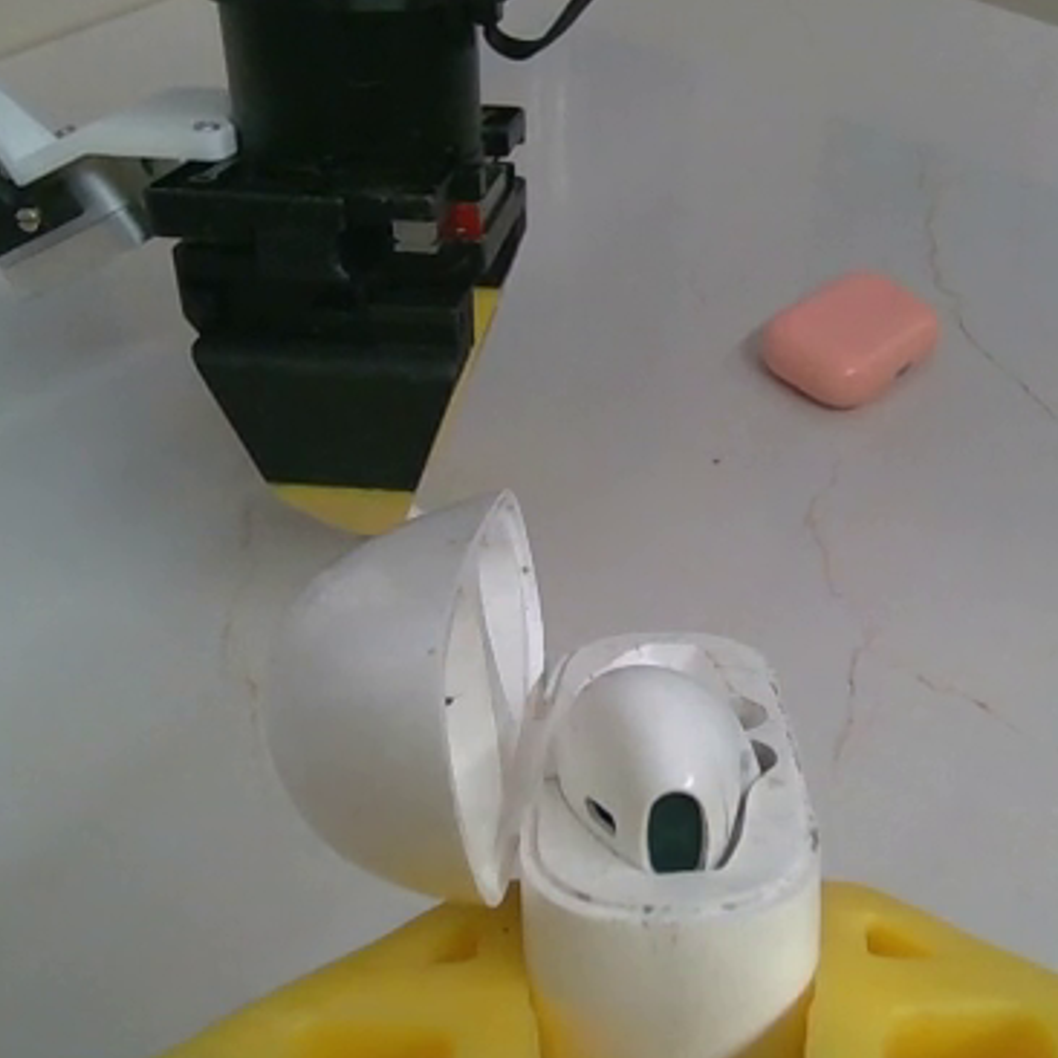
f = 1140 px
Identify which is larger in the physical world, the pink case at (842, 345) or the lid at (406, 672).
pink case
Across the image, toward the pink case at (842, 345), which way does the lid at (406, 672) need to go? Left or right?
right
Answer farther or closer: relative to the camera, which way must the lid at (406, 672) move to reach the pink case at (842, 345)?
farther
For moving the pink case at (842, 345) to the lid at (406, 672), state the direction in the image: up or down.
down
